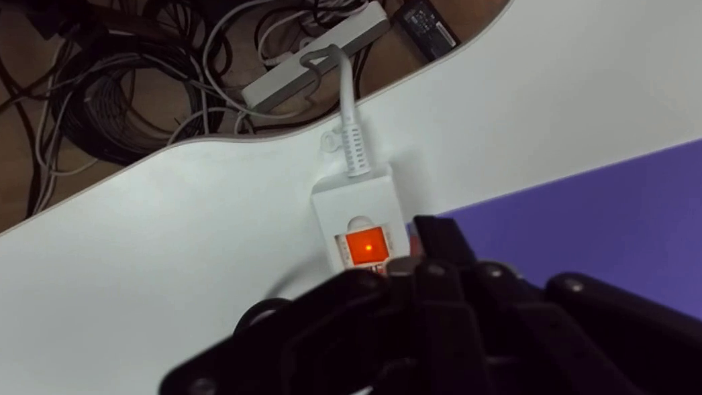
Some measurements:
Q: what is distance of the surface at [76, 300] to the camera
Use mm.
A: 331 mm
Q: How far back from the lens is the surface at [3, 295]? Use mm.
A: 332 mm
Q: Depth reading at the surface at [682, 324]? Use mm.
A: 106 mm
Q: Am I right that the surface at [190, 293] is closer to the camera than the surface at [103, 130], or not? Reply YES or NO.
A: YES
